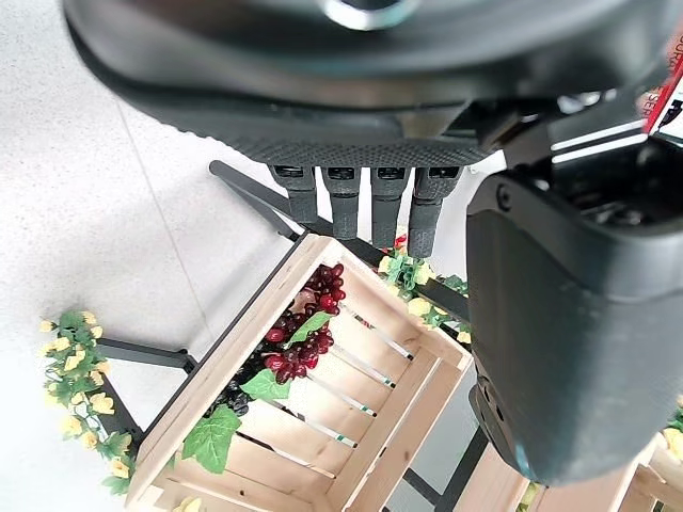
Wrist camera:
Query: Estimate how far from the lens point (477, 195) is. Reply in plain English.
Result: Somewhere near 7.6 centimeters.
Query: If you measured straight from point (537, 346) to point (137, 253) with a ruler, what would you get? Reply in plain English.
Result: It's about 73.6 centimeters.
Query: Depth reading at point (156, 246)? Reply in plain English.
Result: I'd say 65.6 centimeters.
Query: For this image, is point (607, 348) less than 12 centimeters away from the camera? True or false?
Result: True
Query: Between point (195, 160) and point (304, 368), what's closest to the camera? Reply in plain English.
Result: Point (304, 368), it seems.
